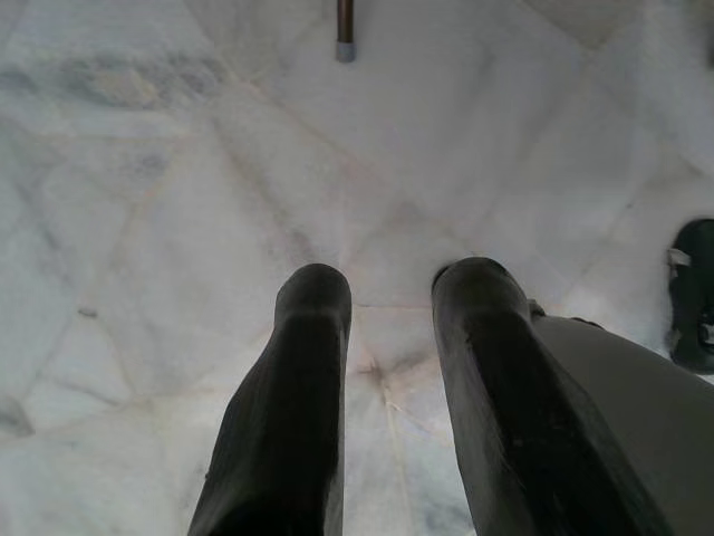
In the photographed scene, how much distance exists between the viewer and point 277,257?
60.3 cm

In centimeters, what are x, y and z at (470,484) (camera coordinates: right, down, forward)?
(1.9, 3.7, 7.7)

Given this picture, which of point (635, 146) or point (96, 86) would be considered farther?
point (96, 86)

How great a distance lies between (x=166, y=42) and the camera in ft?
1.948

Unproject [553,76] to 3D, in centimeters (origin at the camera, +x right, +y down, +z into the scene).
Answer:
(23.2, -22.7, 53.9)

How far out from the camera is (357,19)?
1.829ft

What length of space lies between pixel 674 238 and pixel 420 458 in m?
0.421

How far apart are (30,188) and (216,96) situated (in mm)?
305

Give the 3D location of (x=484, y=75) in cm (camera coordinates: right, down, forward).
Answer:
(15.2, -23.2, 54.8)

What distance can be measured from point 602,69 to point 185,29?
52.2 cm

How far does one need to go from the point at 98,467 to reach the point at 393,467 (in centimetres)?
43.9

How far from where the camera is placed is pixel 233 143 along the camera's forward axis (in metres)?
0.591

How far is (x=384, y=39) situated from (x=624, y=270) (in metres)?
0.408

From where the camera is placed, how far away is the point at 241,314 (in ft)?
2.027

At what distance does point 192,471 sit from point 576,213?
62.9 cm

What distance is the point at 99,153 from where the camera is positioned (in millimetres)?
619

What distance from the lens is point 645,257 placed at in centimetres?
54.7

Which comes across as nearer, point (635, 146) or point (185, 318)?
point (635, 146)

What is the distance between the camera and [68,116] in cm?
62.2

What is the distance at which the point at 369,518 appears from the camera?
62.9cm
